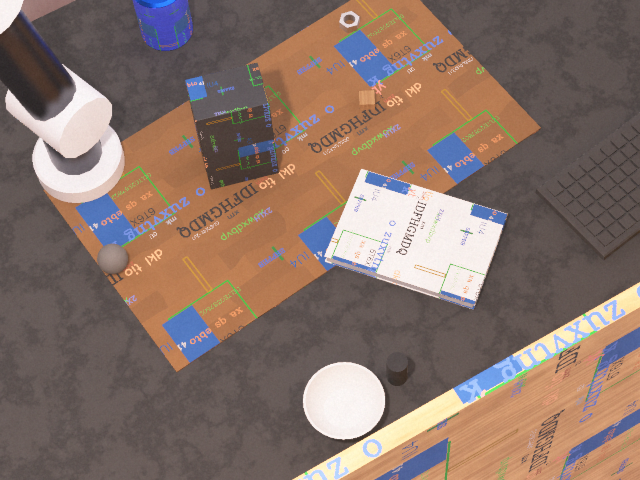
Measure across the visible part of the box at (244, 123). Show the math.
Physical size ≈ 9.6 cm
Opposite edges: (197, 135), (270, 117)
Size in the image = √((270 - 197)² + (135 - 117)²) = 75 px
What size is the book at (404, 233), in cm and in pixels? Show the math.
Physical size ≈ 20.4 cm
Opposite edges: (342, 213), (490, 261)
Size in the image = √((490 - 342)² + (261 - 213)²) = 156 px
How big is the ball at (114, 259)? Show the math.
Physical size ≈ 3.8 cm
Opposite edges: (97, 259), (127, 259)
Size in the image = 127 - 97 = 30 px
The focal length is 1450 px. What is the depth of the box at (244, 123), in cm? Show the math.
Depth = focal length × physical size / size in the image = 1450 × 9.6 / 75 = 185.6 cm
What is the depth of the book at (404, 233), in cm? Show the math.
Depth = focal length × physical size / size in the image = 1450 × 20.4 / 156 = 189.6 cm
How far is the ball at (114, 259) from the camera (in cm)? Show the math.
Depth = focal length × physical size / size in the image = 1450 × 3.8 / 30 = 183.7 cm
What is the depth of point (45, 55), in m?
1.70
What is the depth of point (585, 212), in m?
1.89
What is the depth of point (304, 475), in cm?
123.6
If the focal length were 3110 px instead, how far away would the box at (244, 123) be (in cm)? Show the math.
Depth = focal length × physical size / size in the image = 3110 × 9.6 / 75 = 398.1 cm
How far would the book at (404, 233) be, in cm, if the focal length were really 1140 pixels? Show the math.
Depth = focal length × physical size / size in the image = 1140 × 20.4 / 156 = 149.1 cm
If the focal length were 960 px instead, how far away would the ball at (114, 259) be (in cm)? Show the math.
Depth = focal length × physical size / size in the image = 960 × 3.8 / 30 = 121.6 cm
